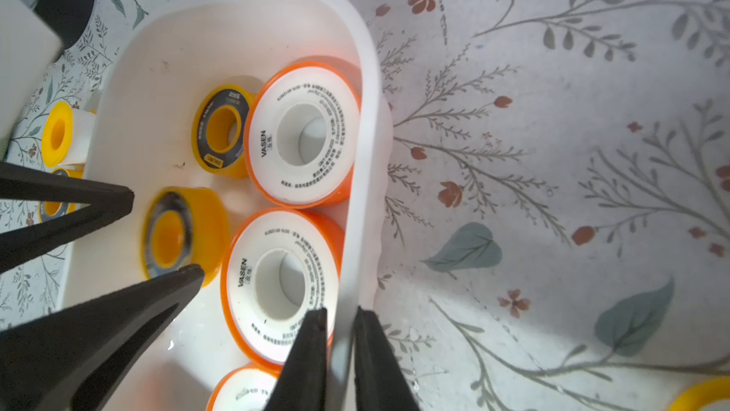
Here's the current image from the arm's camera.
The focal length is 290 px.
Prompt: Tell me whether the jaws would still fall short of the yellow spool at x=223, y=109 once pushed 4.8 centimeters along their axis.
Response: yes

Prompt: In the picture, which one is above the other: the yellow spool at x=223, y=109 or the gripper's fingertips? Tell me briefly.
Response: The yellow spool at x=223, y=109 appears above the gripper's fingertips in the picture.

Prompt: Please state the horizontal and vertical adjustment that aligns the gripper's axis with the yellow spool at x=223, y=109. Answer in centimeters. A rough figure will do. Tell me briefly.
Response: Move 7 centimeters left and 3 centimeters up.

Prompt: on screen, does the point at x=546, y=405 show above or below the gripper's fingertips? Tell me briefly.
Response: The point at x=546, y=405 appears below the gripper's fingertips in the photo.

